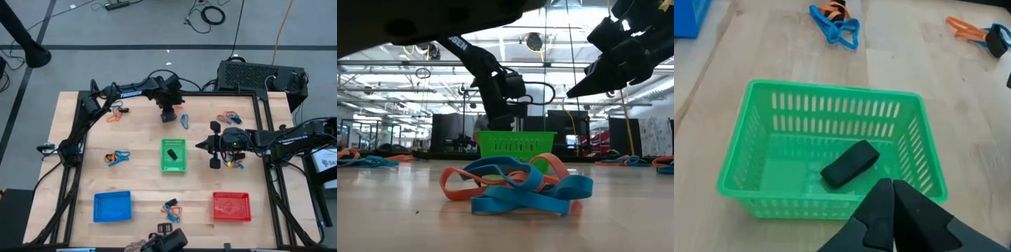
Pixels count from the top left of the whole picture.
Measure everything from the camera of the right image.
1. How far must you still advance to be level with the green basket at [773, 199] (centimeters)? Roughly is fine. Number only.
6
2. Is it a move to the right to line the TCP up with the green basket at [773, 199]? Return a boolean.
False
